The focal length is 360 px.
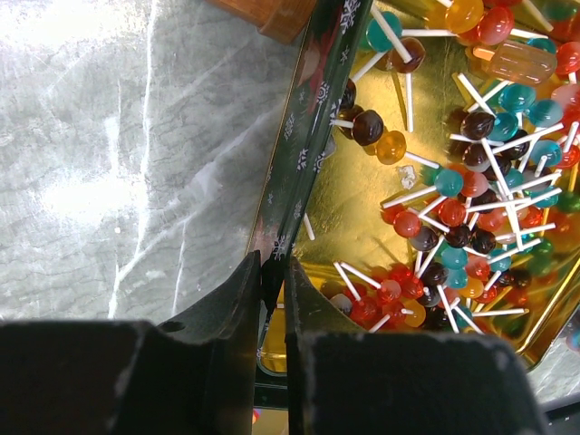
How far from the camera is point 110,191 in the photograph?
0.155 meters

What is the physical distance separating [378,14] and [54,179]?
0.484 feet

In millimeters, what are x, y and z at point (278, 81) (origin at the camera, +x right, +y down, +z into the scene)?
(-4, -60, 152)

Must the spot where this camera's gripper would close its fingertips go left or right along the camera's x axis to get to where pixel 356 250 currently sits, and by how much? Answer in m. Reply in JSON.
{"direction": "right", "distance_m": 0.043}

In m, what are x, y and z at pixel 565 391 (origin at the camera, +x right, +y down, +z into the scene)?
(0.265, 0.165, 0.337)

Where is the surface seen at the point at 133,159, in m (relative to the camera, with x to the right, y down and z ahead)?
(-0.067, -0.026, 0.152)

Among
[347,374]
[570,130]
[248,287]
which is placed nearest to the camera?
[347,374]

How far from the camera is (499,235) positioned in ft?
0.649

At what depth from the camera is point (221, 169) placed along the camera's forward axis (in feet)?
0.535

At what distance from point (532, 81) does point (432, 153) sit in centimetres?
5.0

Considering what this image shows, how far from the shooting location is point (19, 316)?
0.170 m

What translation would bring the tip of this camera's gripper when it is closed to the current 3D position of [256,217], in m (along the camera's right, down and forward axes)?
(-0.010, -0.019, 0.028)

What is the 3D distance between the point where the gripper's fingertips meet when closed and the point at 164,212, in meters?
0.059

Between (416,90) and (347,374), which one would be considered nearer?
(347,374)

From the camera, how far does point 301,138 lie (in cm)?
12.3

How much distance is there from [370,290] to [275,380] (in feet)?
0.251

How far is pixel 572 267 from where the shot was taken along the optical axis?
193 mm

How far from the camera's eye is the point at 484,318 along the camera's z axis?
22.3cm

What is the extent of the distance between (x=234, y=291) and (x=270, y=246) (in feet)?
0.116

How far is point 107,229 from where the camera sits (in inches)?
6.39

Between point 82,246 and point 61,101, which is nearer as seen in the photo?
point 61,101

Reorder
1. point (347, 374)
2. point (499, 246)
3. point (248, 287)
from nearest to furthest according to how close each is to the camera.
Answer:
point (347, 374), point (248, 287), point (499, 246)

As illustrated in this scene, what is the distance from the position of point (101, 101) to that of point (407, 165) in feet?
0.460

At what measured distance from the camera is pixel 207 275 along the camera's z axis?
0.186 m

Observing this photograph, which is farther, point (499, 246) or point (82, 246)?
point (499, 246)

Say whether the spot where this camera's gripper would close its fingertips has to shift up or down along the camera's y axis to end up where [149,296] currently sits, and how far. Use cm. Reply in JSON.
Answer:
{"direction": "down", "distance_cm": 2.2}

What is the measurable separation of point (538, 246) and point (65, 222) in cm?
25.2
